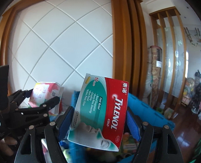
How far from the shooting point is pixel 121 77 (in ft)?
3.070

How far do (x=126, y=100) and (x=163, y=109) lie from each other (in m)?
1.479

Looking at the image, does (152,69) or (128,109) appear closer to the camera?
(128,109)

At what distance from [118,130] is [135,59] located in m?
0.957

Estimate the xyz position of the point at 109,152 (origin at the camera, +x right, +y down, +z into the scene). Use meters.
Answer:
(0.046, 0.354, 0.287)

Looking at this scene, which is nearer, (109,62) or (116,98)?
(116,98)

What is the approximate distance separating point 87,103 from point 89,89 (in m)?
0.020

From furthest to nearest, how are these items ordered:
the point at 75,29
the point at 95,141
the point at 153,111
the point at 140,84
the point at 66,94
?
1. the point at 140,84
2. the point at 66,94
3. the point at 75,29
4. the point at 153,111
5. the point at 95,141

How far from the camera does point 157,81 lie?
1042 millimetres

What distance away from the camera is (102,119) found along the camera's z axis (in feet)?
0.306

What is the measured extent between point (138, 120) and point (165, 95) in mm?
1548

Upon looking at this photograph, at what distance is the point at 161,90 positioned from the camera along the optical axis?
3.747 ft

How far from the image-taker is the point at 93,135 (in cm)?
8.2

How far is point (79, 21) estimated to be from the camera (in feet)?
2.409

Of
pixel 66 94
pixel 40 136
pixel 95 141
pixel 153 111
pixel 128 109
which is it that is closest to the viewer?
pixel 40 136

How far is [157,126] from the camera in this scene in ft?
0.905

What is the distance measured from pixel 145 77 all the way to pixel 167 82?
538 millimetres

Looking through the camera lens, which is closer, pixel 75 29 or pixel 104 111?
pixel 104 111

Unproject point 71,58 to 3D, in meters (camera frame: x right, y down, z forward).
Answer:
(-0.317, -0.262, 0.830)

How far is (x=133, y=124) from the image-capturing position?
0.238ft

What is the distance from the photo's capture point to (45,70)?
765 mm

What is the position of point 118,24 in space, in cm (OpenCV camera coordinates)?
(21.0, -67.4, 76.1)

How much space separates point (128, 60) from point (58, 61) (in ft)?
2.596
